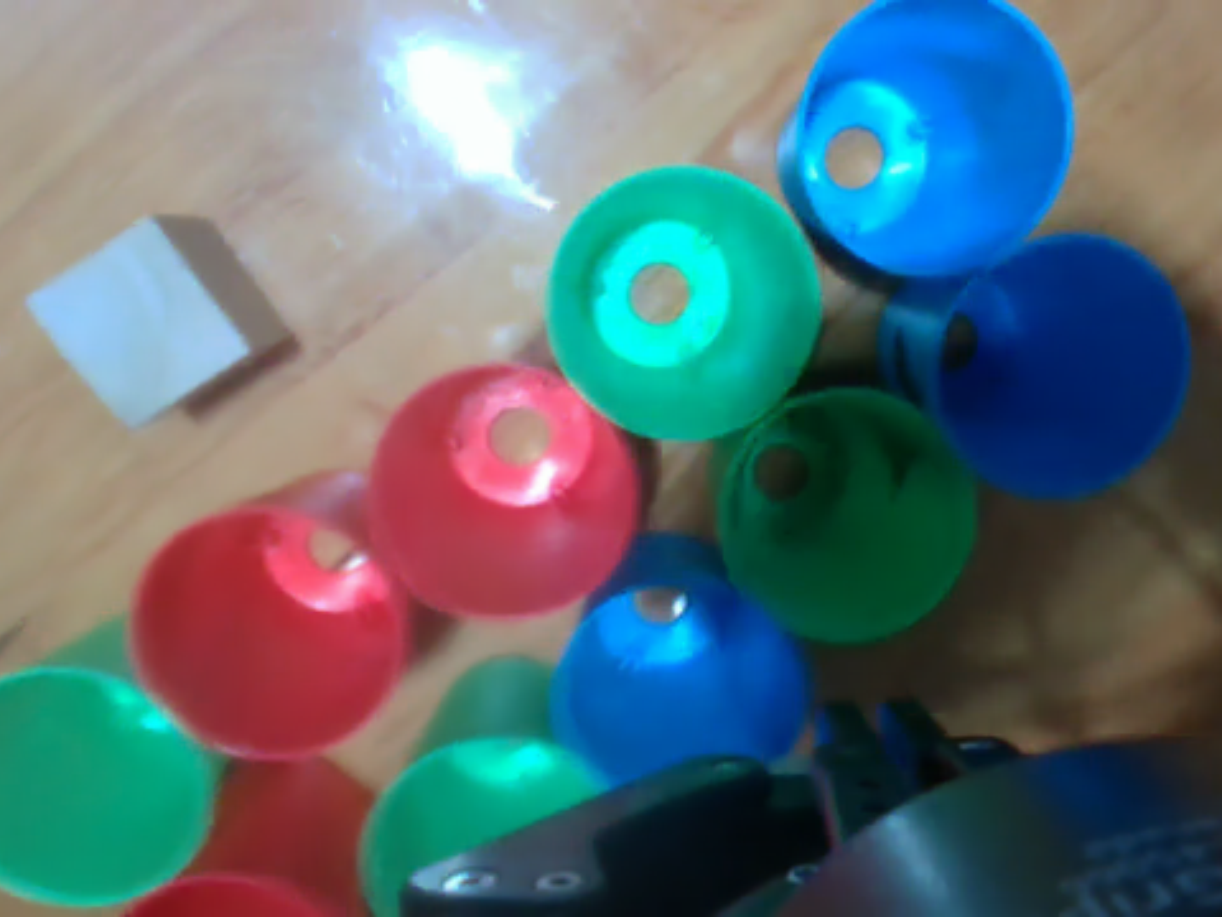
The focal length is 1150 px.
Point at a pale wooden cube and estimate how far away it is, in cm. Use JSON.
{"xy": [156, 314], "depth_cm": 34.9}
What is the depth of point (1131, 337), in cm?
35.4
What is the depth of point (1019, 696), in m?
0.46
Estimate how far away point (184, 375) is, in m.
0.35
